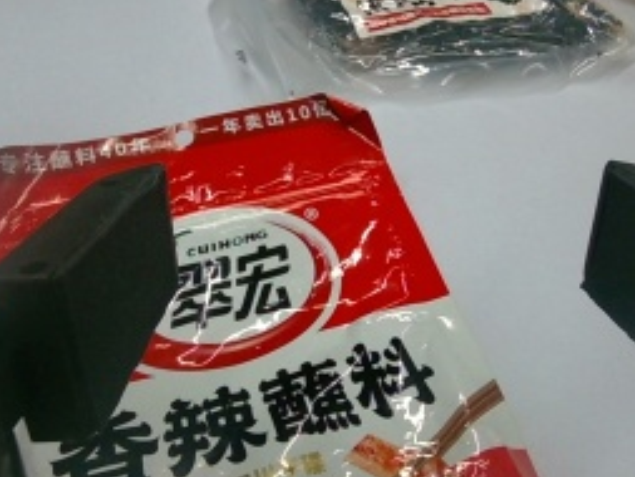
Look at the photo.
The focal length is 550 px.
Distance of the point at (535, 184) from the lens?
25.0 cm

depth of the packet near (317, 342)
18.4 cm

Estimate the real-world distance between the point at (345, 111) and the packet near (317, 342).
9.9 cm

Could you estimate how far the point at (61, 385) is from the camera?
7.4 cm

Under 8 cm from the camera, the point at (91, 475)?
no

